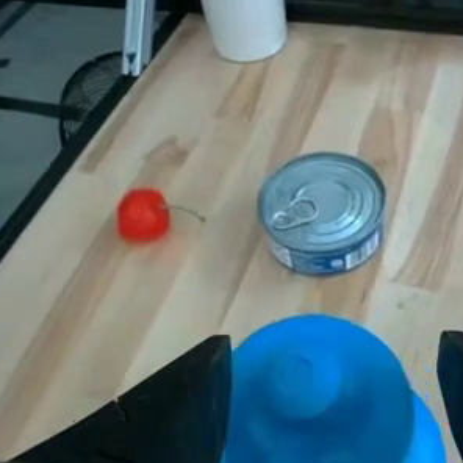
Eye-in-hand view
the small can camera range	34 centimeters
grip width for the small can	8 centimeters
